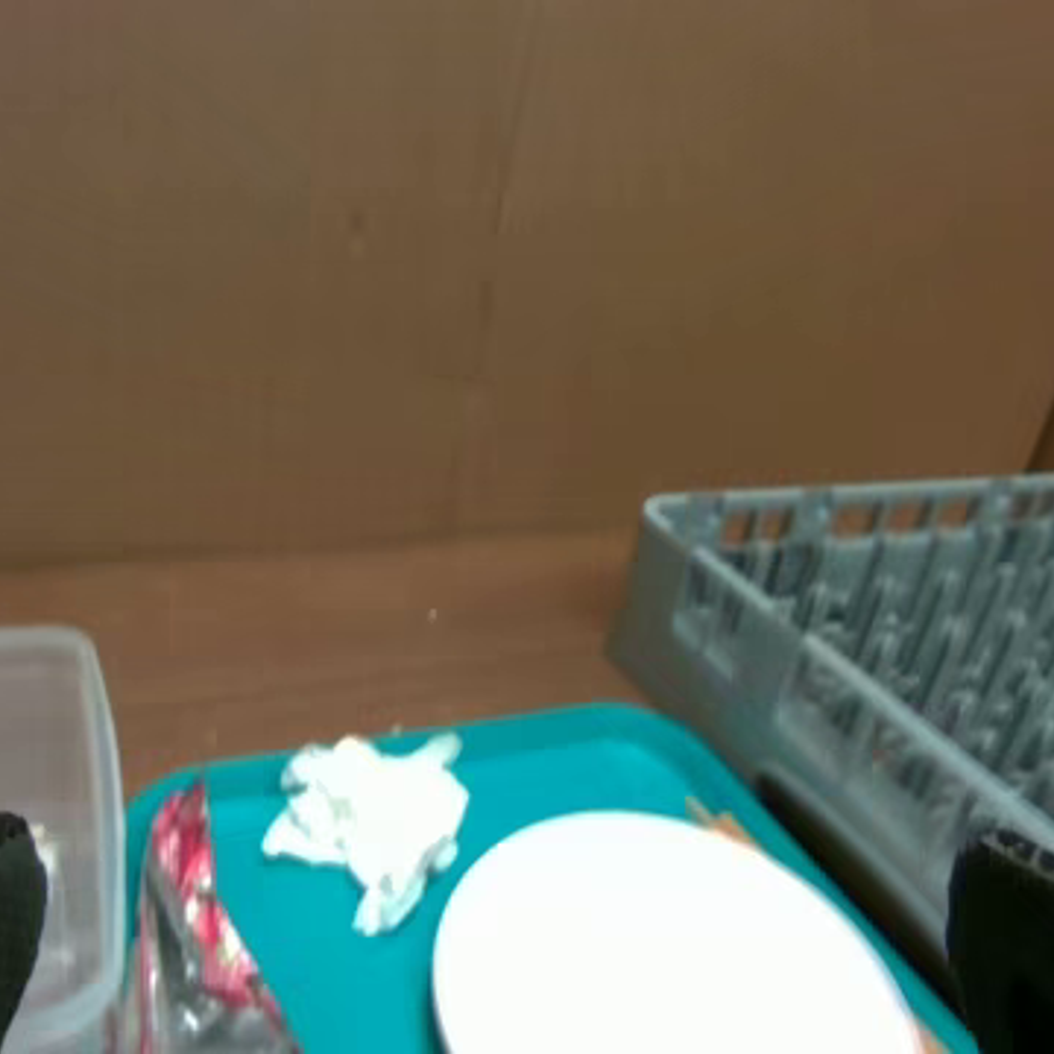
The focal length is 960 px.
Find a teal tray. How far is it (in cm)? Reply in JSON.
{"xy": [551, 762], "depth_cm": 51.3}
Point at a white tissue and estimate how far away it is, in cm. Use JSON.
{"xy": [370, 818], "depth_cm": 42.2}
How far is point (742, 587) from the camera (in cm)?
51.8
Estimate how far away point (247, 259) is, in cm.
58.1
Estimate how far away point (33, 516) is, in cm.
59.9
